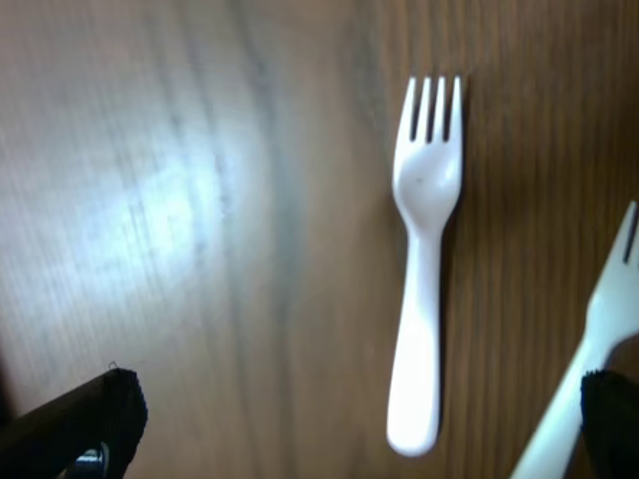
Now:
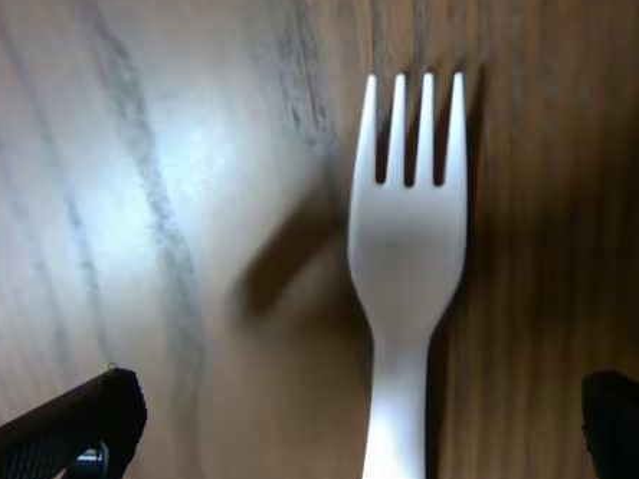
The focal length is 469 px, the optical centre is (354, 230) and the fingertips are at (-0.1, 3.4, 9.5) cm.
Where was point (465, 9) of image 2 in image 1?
[458, 45]
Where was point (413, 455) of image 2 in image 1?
[431, 300]
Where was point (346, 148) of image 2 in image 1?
[392, 124]
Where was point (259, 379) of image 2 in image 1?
[332, 275]
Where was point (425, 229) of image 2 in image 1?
[438, 168]
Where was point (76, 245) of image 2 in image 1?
[219, 185]
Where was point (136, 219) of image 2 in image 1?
[260, 169]
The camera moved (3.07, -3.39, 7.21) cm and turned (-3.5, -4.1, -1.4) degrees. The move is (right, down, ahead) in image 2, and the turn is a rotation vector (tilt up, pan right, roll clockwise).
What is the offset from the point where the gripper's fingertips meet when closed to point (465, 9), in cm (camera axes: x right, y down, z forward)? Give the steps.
In image 1: (458, 45)
Lens distortion: small
Without the rotation = (458, 45) rotated by (3.5, 4.1, 1.4) degrees = (502, 10)
Parallax in x = 502 − 465 = 37 px
Pixels from centre = 502 − 354 = 148 px
Depth = (focal length × move right − pixels from centre × move ahead) ÷ parallax = (469 × 3.07 − 148 × 7.21) ÷ 37 = (1439.83 − 1067.08) ÷ 37 = 372.75 ÷ 37 = 10.1 cm
Right of the camera = (x − centre x) × depth ÷ focal length = (465 − 354) × 10.1 ÷ 469 = 2.4 cm
Down from the camera = (y − centre y) × depth ÷ focal length = (9 − 230) × 10.1 ÷ 469 = -4.8 cm
From the fingertips = (right, down, depth) − fingertips = (2.4, -4.8, 10.1) − (-0.1, 3.4, 9.5) = (2.5, -8.2, 0.6) cm
Would closing now pinch that exact spot? no
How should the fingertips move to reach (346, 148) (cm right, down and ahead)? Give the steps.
In image 1: (392, 124)
Lens distortion: small
Without the rotation = (392, 124) rotated by (3.5, 4.1, 1.4) degrees = (430, 94)
Parallax in x = 430 − 346 = 84 px
Pixels from centre = 430 − 354 = 76 px
Depth = (focal length × move right − pixels from centre × move ahead) ÷ parallax = (469 × 3.07 − 76 × 7.21) ÷ 84 = (1439.83 − 547.96) ÷ 84 = 891.87 ÷ 84 = 10.6 cm
Right of the camera = (x − centre x) × depth ÷ focal length = (346 − 354) × 10.6 ÷ 469 = -0.2 cm
Down from the camera = (y − centre y) × depth ÷ focal length = (148 − 230) × 10.6 ÷ 469 = -1.9 cm
From the fingertips = (right, down, depth) − fingertips = (-0.2, -1.9, 10.6) − (-0.1, 3.4, 9.5) = (-0.1, -5.3, 1.1) cm
Would closing now pinch that exact spot? no
